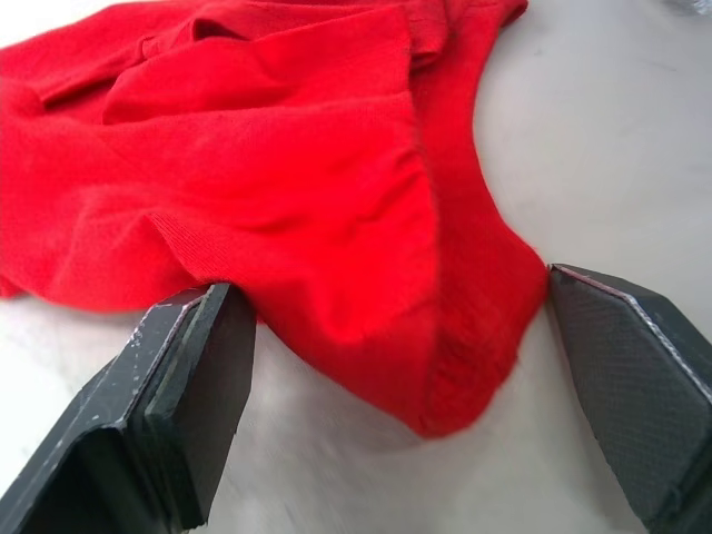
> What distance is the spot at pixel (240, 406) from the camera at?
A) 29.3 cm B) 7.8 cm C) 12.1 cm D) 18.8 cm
B) 7.8 cm
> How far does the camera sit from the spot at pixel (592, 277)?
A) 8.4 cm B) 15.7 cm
A) 8.4 cm
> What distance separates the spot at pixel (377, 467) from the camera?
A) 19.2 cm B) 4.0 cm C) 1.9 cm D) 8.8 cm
D) 8.8 cm
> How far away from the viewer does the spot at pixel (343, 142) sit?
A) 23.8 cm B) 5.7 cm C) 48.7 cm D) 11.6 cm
D) 11.6 cm
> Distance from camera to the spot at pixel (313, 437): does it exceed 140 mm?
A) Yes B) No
B) No
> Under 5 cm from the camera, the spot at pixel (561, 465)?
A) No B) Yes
A) No
